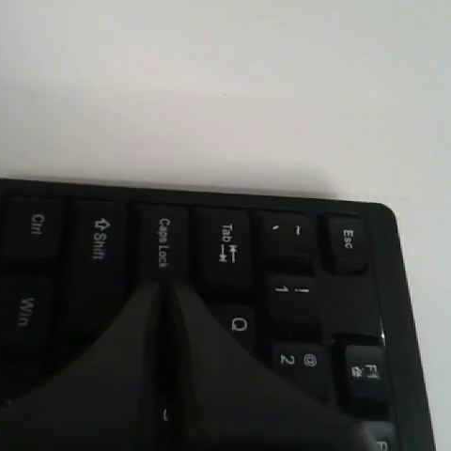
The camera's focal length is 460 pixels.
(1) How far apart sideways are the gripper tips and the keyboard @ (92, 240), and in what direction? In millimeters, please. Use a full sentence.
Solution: The left/right gap between the gripper fingers and the keyboard @ (92, 240) measures 21 millimeters left.
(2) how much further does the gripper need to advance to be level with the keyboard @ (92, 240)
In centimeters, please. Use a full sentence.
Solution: For the fingertips to be even with the keyboard @ (92, 240), the arm must advance 2.4 centimeters.
